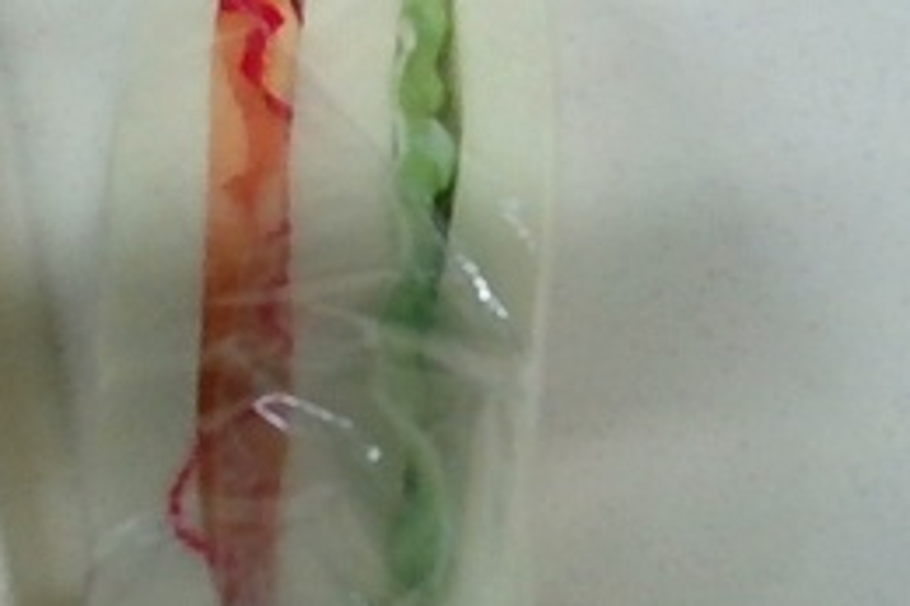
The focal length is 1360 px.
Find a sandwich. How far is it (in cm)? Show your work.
Pixel: (320, 404)
Edges: (83, 457), (530, 488)
Span in the image = sqrt((530 - 83)^2 + (488 - 457)^2) = 448 px
Physical span ≈ 4.3 cm
Distance = focal length * physical span / span in the image = 1360 * 4.3 / 448 = 13.1 cm
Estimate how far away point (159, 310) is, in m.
0.139
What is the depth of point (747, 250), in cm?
19.2
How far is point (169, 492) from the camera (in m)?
0.123
